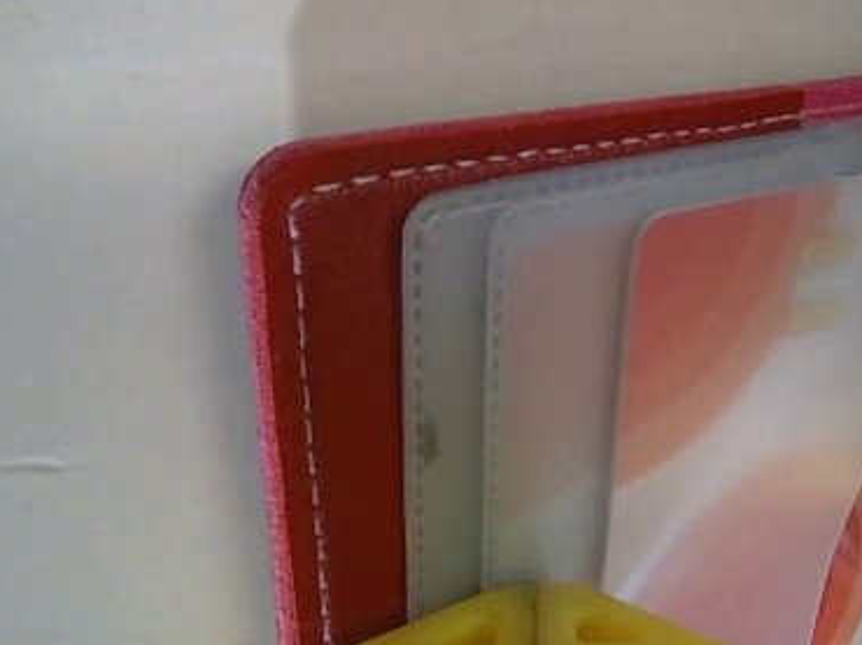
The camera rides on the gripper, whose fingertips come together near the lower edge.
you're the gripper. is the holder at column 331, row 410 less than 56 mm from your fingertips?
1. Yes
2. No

1.

